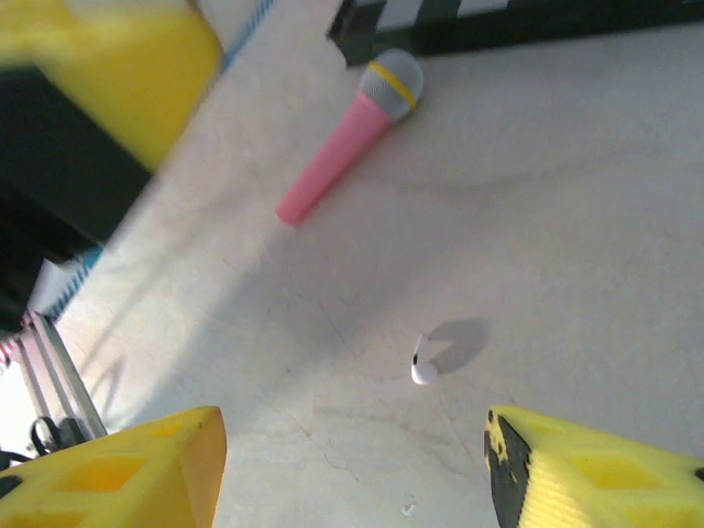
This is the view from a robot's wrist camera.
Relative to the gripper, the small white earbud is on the right.
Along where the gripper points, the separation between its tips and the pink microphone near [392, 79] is 0.31 m.
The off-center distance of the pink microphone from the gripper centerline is 0.03 m to the right.
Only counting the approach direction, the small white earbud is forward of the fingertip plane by 0.16 m.
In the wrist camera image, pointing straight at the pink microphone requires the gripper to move up.
